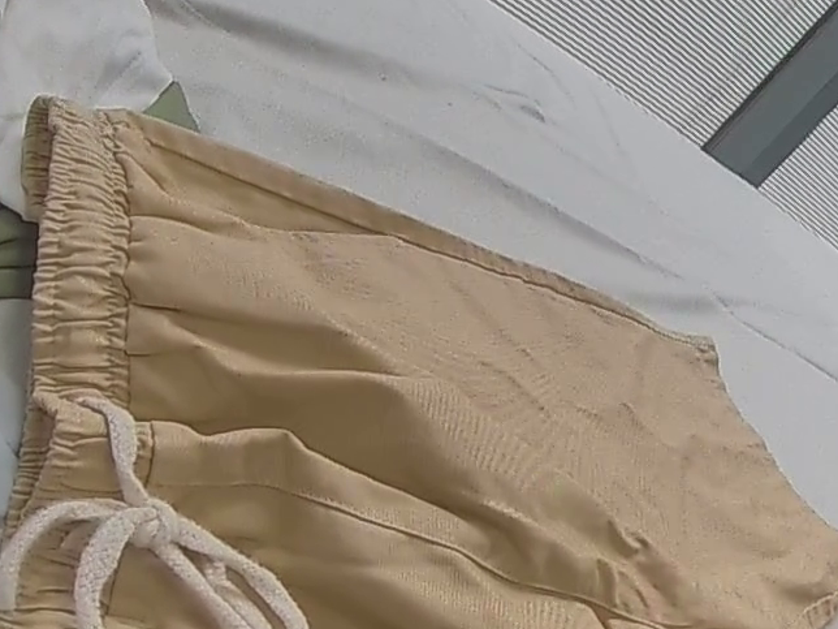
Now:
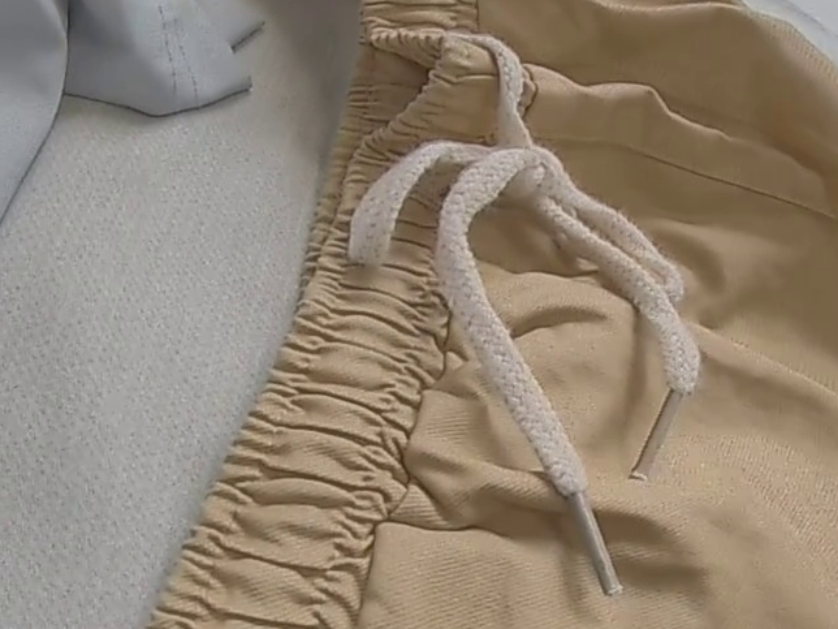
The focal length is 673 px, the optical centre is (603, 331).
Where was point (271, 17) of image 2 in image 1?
hidden
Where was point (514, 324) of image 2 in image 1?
out of view
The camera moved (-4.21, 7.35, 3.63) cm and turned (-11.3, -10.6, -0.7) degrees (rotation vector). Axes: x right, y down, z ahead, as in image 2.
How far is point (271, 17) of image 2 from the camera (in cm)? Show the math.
Match in image 1: hidden, so can't triangulate
Depth by eye: about 17.5 cm
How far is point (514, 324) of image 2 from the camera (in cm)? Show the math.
Match in image 1: out of view, so can't triangulate
Depth by eye: about 14.6 cm
